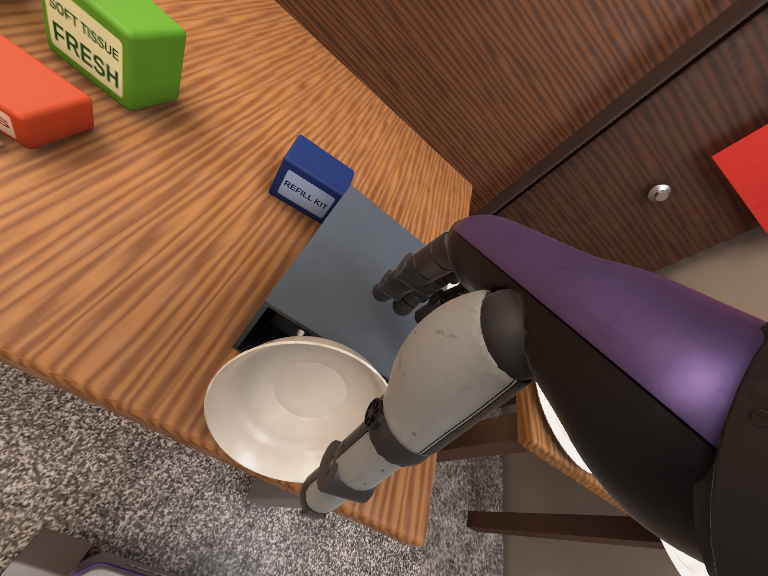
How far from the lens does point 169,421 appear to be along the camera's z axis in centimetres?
33.0

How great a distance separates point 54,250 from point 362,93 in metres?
0.94

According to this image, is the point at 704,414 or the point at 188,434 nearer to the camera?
the point at 704,414

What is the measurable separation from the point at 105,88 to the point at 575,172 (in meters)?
1.44

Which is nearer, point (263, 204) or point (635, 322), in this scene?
point (635, 322)

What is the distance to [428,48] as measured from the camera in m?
1.20

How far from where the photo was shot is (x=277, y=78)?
75.7cm

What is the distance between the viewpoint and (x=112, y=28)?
0.40m

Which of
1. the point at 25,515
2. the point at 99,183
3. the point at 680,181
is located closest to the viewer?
the point at 99,183

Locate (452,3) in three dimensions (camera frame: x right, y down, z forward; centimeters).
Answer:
(24.4, -101.4, 109.1)

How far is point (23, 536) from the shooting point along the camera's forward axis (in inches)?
26.03

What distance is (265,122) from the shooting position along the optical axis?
65.3 cm

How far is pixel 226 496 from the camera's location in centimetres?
88.7

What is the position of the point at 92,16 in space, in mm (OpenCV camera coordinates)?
(-375, -349, 393)

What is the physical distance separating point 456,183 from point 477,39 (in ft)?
1.82

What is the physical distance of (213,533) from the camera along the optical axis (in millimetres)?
835

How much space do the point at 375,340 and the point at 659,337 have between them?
0.994ft

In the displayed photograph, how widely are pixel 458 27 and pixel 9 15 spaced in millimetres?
1210

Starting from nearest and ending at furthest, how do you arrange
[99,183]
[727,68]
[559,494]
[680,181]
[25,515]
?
[99,183], [25,515], [727,68], [680,181], [559,494]

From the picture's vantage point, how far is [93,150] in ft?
1.37

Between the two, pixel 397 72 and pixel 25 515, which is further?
pixel 397 72

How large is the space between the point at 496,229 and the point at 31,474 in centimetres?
112.6

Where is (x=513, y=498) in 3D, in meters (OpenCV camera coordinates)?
(0.607, 0.986, 1.435)
